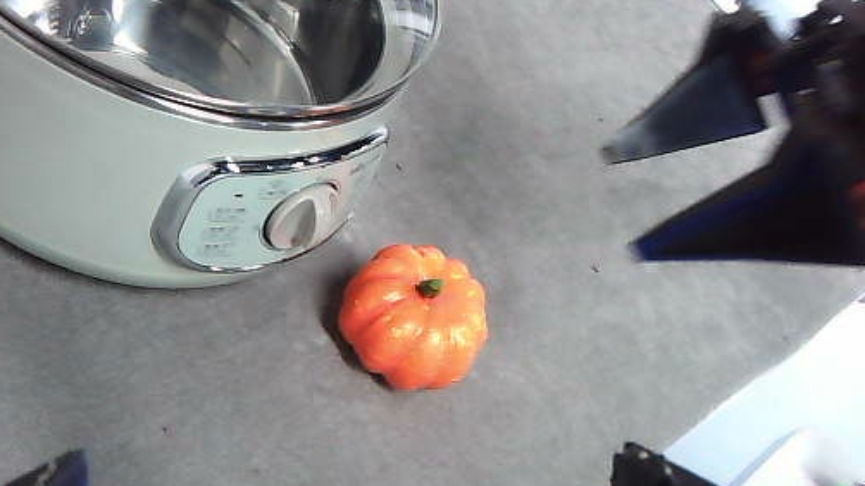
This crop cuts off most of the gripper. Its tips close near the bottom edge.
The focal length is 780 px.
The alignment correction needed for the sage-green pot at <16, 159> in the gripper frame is 5.5 in to the left and 0.7 in up.
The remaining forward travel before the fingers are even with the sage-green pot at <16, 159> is 8.5 in.
